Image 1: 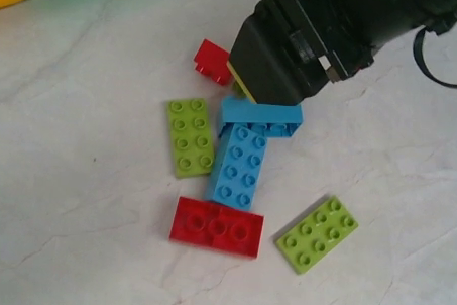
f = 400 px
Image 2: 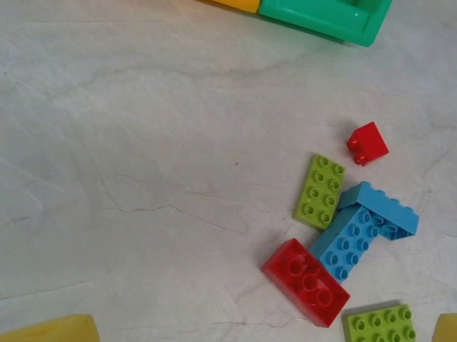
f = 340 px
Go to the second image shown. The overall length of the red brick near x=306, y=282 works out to 6.7 centimeters.
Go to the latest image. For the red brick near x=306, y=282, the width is 3.6 centimeters.
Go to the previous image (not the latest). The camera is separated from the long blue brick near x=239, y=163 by 29.8 centimeters.
